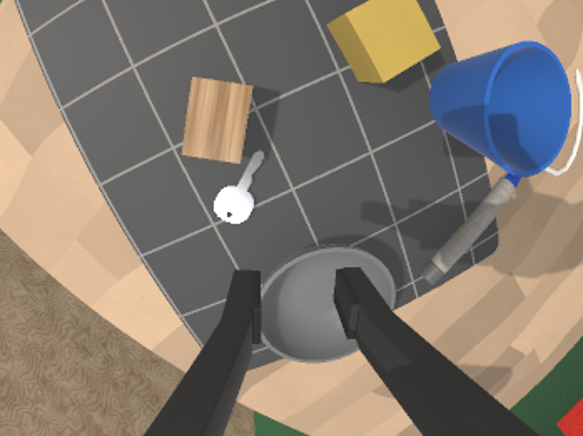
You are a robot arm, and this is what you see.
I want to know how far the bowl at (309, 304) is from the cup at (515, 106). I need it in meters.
~0.205 meters
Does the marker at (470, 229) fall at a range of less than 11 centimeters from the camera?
no
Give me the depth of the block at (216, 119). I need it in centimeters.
~18.7 centimeters
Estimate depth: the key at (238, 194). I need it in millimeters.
~230 millimeters
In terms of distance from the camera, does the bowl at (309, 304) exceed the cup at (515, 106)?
yes
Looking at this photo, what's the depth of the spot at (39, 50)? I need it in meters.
~0.178 meters
